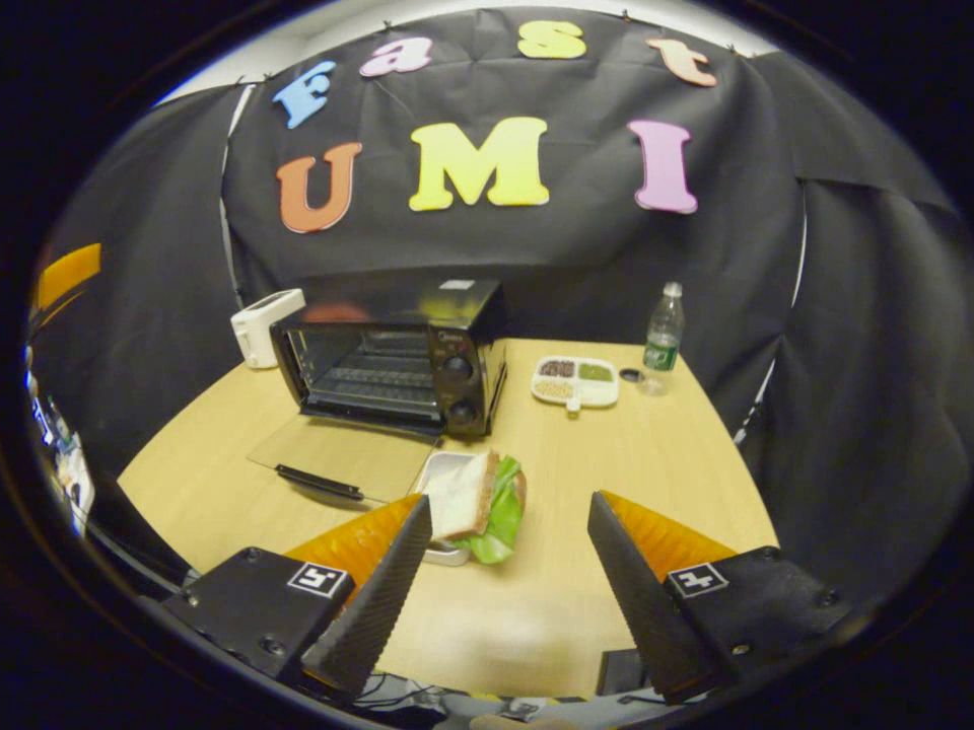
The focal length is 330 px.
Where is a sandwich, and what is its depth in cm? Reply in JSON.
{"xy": [474, 493], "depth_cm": 25.1}
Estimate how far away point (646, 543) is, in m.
0.094
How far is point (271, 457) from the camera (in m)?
0.397
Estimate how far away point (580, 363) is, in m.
0.613
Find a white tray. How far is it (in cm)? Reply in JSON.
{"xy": [596, 393], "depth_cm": 53.1}
